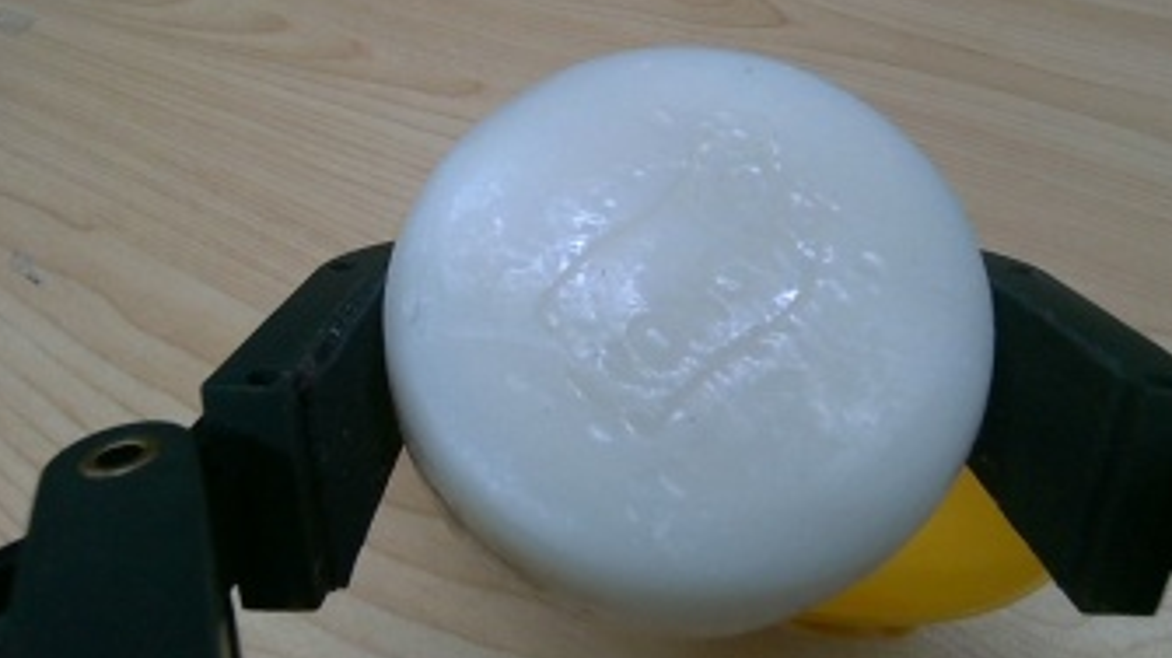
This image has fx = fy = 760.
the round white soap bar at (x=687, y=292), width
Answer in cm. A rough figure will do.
6

